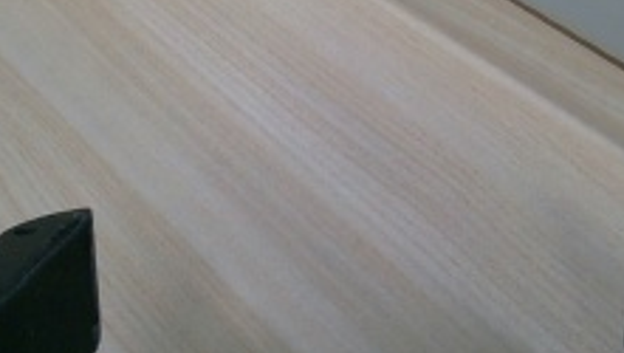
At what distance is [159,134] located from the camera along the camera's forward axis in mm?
147

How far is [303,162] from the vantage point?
0.14m

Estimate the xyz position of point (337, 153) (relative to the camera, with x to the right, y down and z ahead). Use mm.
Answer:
(6, -5, 143)

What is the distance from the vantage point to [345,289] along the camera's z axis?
0.416ft

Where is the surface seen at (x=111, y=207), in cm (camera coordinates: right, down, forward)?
(-4.5, 0.7, 13.8)

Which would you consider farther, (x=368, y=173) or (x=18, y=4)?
(x=18, y=4)

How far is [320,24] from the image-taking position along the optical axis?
0.16 m

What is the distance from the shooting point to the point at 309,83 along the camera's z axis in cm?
15.2

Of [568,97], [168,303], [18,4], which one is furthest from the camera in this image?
[18,4]

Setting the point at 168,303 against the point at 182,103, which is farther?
the point at 182,103

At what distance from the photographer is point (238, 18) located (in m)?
0.16

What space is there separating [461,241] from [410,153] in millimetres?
24

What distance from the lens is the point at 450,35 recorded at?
0.16 m

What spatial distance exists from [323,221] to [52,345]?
0.07 meters

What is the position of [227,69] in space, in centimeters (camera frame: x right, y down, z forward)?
(-2.1, -2.7, 15.5)

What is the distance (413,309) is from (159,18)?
10.1cm

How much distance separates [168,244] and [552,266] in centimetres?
8.1

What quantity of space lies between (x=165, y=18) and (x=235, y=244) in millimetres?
69

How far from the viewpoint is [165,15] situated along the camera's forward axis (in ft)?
0.54

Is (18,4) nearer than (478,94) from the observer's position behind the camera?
No

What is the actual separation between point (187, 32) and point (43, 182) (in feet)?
0.17

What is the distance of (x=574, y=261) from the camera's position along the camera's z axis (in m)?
0.13

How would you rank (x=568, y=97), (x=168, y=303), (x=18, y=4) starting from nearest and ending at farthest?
(x=168, y=303) < (x=568, y=97) < (x=18, y=4)
